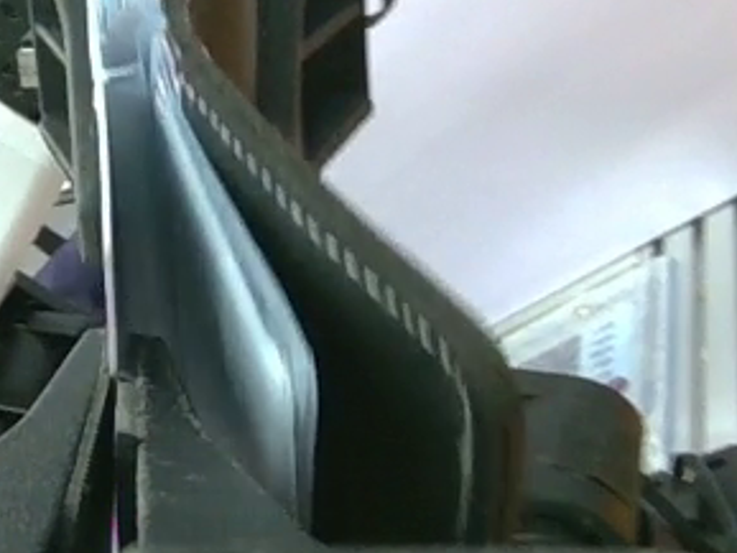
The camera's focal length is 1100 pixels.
camera range to the spot at 462,179 (mm): 776
camera range to the spot at 506,335 (mm): 830
camera range to the spot at 508,98 (mm): 727
camera range to the spot at 600,513 (mm): 440
camera range to the spot at 151,156 (mm): 126
camera range to the spot at 717,138 (mm): 716
